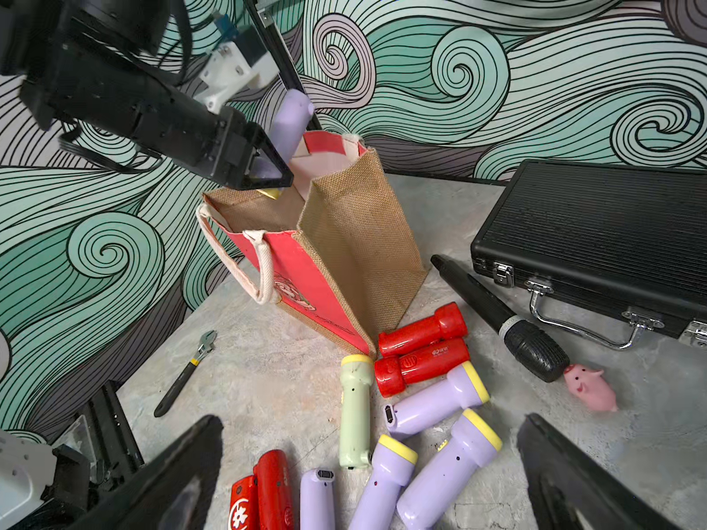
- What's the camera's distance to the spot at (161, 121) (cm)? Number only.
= 25.4
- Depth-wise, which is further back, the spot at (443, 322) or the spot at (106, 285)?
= spot at (106, 285)
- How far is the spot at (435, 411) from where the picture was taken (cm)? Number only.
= 34.8
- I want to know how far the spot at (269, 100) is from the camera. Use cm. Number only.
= 73.7
